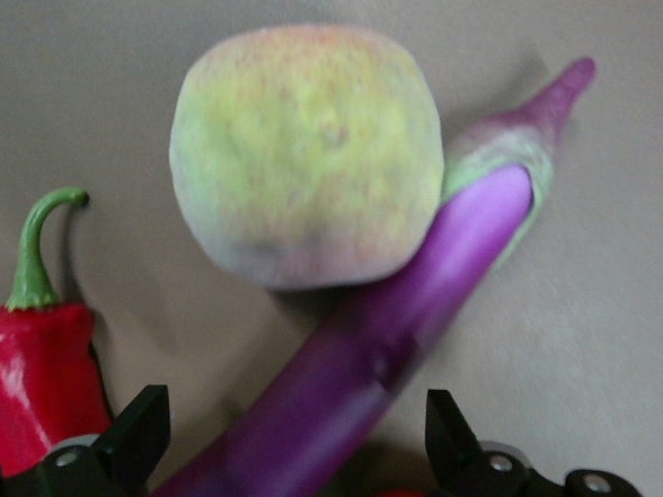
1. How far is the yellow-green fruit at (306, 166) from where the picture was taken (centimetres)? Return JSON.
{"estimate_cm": 9.5}
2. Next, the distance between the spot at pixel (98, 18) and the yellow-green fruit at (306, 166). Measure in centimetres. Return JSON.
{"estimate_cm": 13.4}
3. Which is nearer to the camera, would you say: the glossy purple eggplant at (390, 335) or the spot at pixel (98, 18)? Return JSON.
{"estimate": "glossy purple eggplant at (390, 335)"}
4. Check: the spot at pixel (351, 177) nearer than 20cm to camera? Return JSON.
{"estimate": true}
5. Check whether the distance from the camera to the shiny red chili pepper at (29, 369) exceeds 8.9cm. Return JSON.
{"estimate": true}
